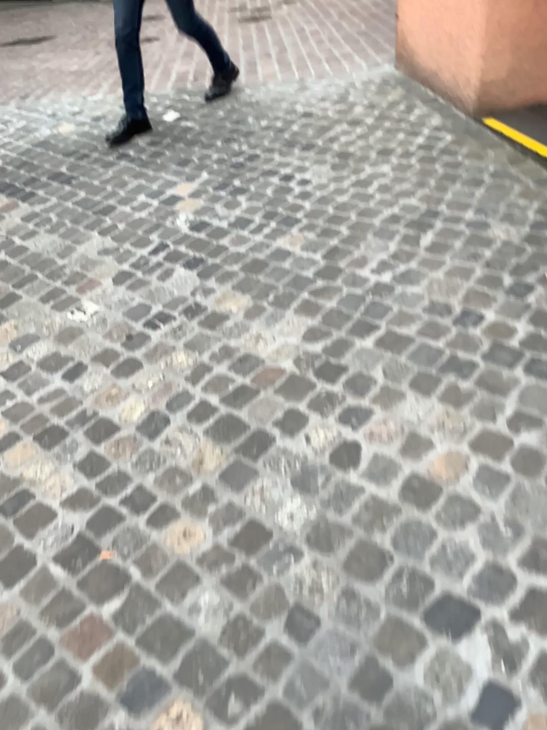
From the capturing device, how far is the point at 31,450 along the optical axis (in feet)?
6.55

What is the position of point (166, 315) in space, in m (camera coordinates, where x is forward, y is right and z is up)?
(2.39, -0.36, 0.17)

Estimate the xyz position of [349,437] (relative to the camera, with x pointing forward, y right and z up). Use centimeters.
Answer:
(186, 20, -18)

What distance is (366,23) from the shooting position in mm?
4600

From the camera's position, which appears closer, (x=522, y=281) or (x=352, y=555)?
(x=352, y=555)

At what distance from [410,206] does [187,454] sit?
135 centimetres

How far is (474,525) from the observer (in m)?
1.61

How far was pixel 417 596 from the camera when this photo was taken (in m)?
1.51

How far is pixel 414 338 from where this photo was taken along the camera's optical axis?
2.12 m

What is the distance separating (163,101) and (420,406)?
272cm

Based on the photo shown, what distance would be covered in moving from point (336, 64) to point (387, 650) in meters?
3.46

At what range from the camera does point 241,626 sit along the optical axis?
59.5 inches

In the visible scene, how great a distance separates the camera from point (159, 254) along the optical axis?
268 cm

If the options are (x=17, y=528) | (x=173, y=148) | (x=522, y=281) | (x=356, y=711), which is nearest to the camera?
(x=356, y=711)

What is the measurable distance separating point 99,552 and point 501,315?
51.4 inches

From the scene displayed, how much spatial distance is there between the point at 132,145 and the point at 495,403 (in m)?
2.36

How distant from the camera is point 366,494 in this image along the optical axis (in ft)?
5.64

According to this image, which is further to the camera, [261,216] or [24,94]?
[24,94]

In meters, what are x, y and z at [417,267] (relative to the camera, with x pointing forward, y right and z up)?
(2.38, 0.48, 0.32)

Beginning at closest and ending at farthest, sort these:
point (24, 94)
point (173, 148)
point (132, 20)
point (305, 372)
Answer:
point (305, 372)
point (173, 148)
point (132, 20)
point (24, 94)

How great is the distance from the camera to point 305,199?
2.82 meters

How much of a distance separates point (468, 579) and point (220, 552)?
21.4 inches
